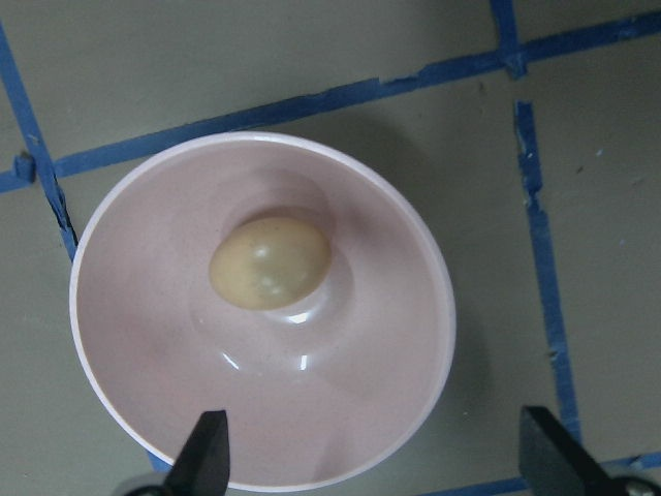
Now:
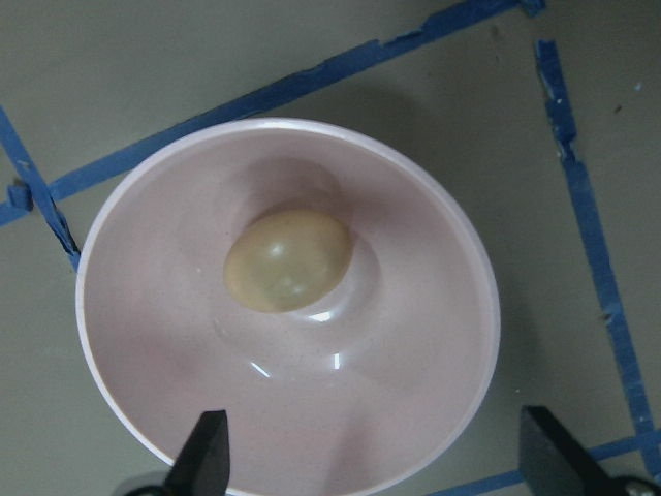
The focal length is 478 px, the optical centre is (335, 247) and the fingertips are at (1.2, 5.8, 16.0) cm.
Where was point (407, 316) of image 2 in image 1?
[373, 329]
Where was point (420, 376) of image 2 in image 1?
[378, 385]
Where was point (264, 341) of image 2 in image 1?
[238, 335]
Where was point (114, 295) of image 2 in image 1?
[106, 272]
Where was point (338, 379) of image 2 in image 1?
[301, 380]
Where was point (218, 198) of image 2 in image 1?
[214, 198]
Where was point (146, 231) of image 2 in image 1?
[144, 218]
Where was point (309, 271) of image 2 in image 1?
[289, 275]
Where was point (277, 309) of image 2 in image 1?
[254, 306]
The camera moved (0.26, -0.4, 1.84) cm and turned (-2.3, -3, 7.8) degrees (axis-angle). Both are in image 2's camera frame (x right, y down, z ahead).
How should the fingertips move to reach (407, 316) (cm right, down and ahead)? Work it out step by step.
Same point in image 1: (373, 329)
Lens distortion: small
Without the rotation = (373, 329) rotated by (2.3, 3, -7.8) degrees = (407, 302)
Disparity in y = 302 − 316 = -14 px
Pixels from centre = 302 − 247 = 55 px
Depth = (focal length × move down − pixels from centre × move ahead) ÷ disparity = (478 × (-0.4) − 55 × 1.84) ÷ (-14) = (-191.2 − 101.2) ÷ (-14) = -292.4 ÷ (-14) = 20.9 cm
Right of the camera = (x − centre x) × depth ÷ focal length = (407 − 335) × 20.9 ÷ 478 = 3.1 cm
Down from the camera = (y − centre y) × depth ÷ focal length = (316 − 247) × 20.9 ÷ 478 = 3.0 cm
Offset = (right, down, depth) − fingertips = (3.1, 3.0, 20.9) − (1.2, 5.8, 16.0) = (1.9, -2.8, 4.9) cm
Is that point where the fingertips would close? no
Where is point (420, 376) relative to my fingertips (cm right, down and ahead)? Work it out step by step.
Same point in image 1: (378, 385)
Lens distortion: small
Without the rotation = (378, 385) rotated by (2.3, 3, -7.8) degrees = (420, 357)
Disparity in y = 357 − 376 = -19 px
Pixels from centre = 357 − 247 = 110 px
Depth = (focal length × move down − pixels from centre × move ahead) ÷ disparity = (478 × (-0.4) − 110 × 1.84) ÷ (-19) = (-191.2 − 202.4) ÷ (-19) = -393.6 ÷ (-19) = 20.7 cm
Right of the camera = (x − centre x) × depth ÷ focal length = (420 − 335) × 20.7 ÷ 478 = 3.7 cm
Down from the camera = (y − centre y) × depth ÷ focal length = (376 − 247) × 20.7 ÷ 478 = 5.6 cm
Offset = (right, down, depth) − fingertips = (3.7, 5.6, 20.7) − (1.2, 5.8, 16.0) = (2.5, -0.2, 4.7) cm
Is that point where the fingertips would close? no
